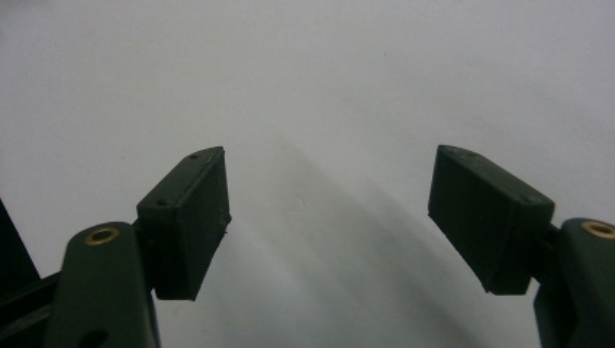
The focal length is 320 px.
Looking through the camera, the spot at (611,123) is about 13.0 cm away.
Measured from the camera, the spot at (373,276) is 12.0 cm away.
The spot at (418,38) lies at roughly 16.4 cm from the camera.
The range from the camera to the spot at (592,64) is 14.3 cm.
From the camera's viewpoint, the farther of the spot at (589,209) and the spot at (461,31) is the spot at (461,31).
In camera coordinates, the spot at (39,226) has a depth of 14.6 cm.
